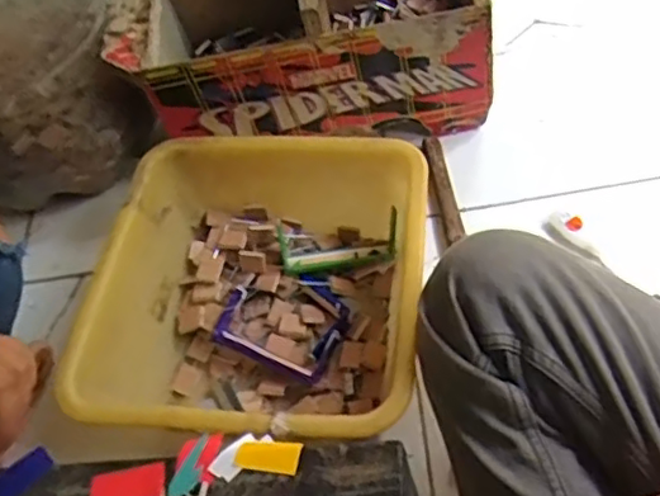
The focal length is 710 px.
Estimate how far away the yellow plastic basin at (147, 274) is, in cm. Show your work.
Edges: (57, 363), (415, 363)
Physical span ≈ 32.0 cm
Apparent span = 415 - 57 = 358 px
Depth = focal length × physical span / apparent span = 710 × 32.0 / 358 = 63.5 cm
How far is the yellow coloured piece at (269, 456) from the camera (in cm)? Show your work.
Edges: (235, 455), (300, 459)
Physical span ≈ 3.8 cm
Apparent span = √((300 - 235)² + (459 - 455)²) = 65 px
Depth = focal length × physical span / apparent span = 710 × 3.8 / 65 = 41.5 cm
